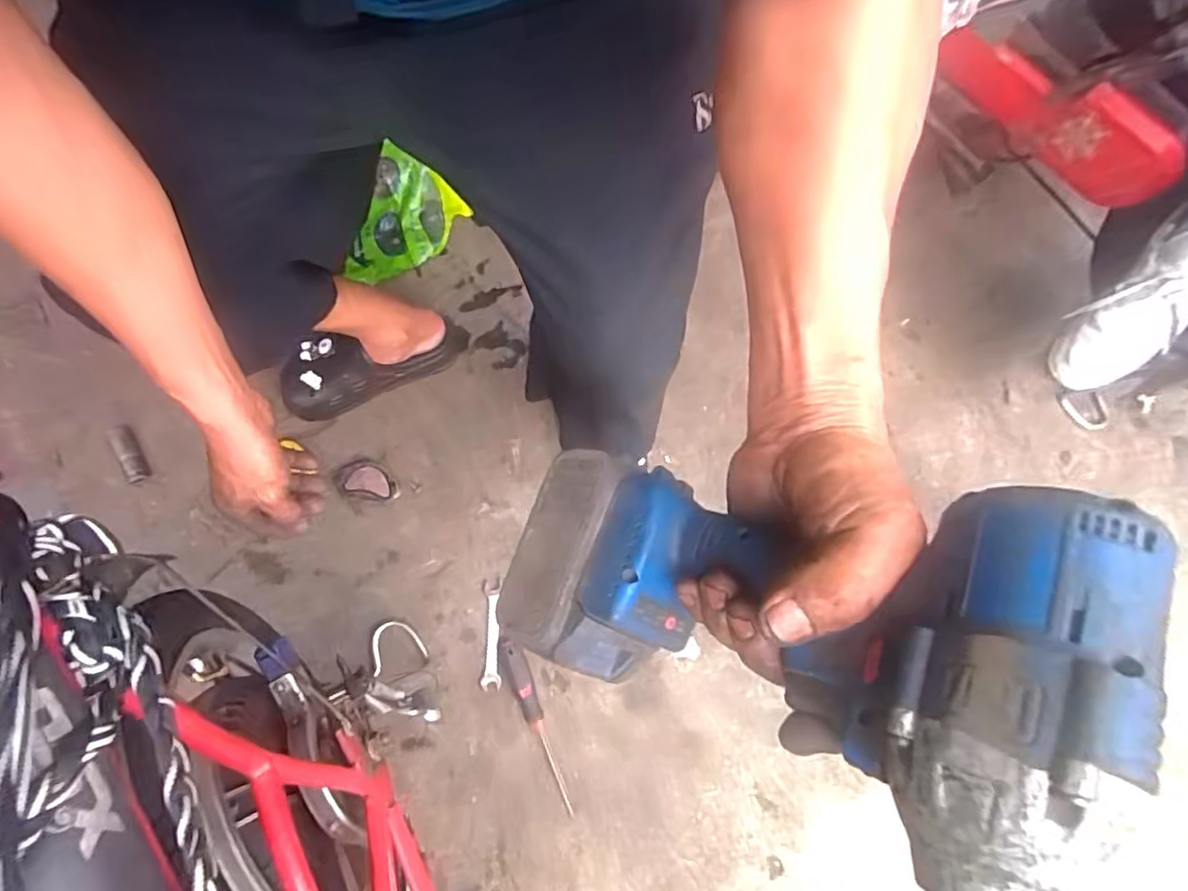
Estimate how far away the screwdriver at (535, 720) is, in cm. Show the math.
Opposite edges: (509, 640), (567, 813)
Real size across the line of sight: about 23.4 cm
Size in pixels = sqrt((567 - 509)^2 + (813 - 640)^2) = 182 px
Focal length: about 620 px
Depth = focal length * real size / size in pixels = 620 * 23.4 / 182 = 79.7 cm
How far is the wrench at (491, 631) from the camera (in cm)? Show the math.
Opposite edges: (488, 583), (490, 689)
Real size across the line of sight: about 14.0 cm
Size in pixels = sqrt((490 - 488)^2 + (689 - 583)^2) = 106 px
Depth = focal length * real size / size in pixels = 620 * 14.0 / 106 = 81.9 cm
